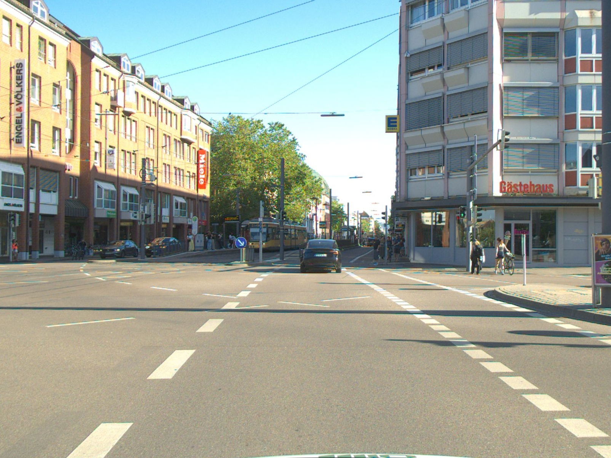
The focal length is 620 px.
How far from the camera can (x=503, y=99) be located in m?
34.1

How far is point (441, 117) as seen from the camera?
120 feet

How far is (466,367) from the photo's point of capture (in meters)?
6.90

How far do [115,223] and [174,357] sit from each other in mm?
54996

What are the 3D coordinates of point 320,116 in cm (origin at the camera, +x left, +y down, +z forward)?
(-107, -755, 4345)

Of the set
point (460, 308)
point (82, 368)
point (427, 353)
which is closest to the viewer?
point (82, 368)

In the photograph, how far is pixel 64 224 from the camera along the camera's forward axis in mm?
50761

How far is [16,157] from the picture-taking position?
4437 cm

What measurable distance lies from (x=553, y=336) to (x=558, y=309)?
279 cm

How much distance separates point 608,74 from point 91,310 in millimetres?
10957

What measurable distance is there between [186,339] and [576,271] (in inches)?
1150

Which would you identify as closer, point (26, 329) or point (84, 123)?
point (26, 329)

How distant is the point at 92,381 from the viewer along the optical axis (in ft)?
21.2

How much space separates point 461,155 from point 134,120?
39890 millimetres

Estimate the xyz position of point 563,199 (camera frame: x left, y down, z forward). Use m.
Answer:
(-14.15, -1.53, 33.23)

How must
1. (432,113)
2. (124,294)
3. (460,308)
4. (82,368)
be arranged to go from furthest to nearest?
(432,113) > (124,294) > (460,308) > (82,368)

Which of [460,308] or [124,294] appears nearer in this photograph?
[460,308]

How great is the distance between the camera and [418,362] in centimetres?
719

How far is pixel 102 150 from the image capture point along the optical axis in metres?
57.4

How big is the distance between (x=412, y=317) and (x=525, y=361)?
13.5 feet

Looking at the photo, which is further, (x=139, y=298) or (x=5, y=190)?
(x=5, y=190)

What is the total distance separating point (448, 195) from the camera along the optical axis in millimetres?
36212

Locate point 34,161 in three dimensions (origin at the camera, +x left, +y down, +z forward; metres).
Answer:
(19.89, -4.74, 46.30)
